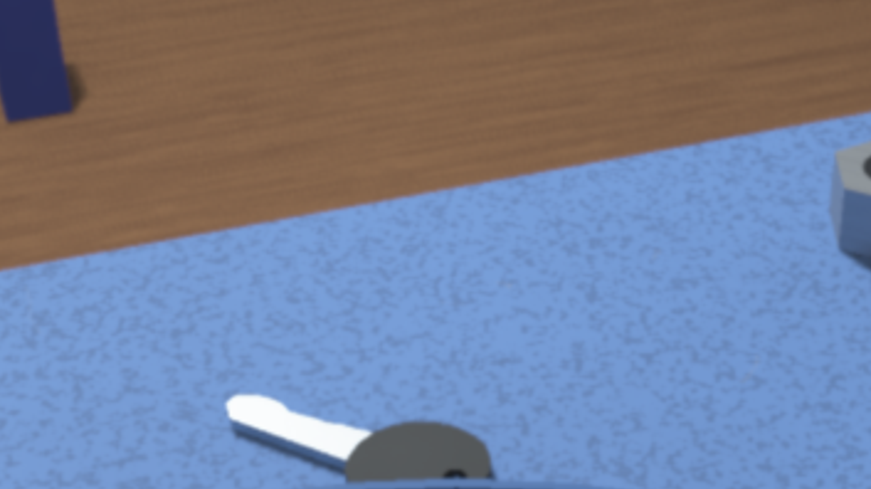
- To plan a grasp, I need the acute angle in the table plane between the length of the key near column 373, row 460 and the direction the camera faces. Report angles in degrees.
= 47
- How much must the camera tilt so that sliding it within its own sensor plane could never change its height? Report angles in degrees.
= 60
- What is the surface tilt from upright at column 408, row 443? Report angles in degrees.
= 90
